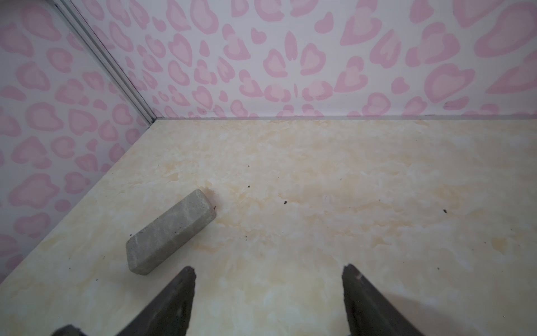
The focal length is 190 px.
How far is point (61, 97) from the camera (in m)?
0.53
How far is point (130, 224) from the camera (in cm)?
42.3
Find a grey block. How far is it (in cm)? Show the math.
Pixel: (153, 244)
Edges: (156, 218), (179, 247)
Size in the image = √((179 - 156)² + (247 - 218)²) = 37 px
Physical size ≈ 7.1 cm
Distance from the camera = focal length · physical size / size in the image = 190 · 7.1 / 37 = 36.5 cm
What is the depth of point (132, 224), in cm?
42.2
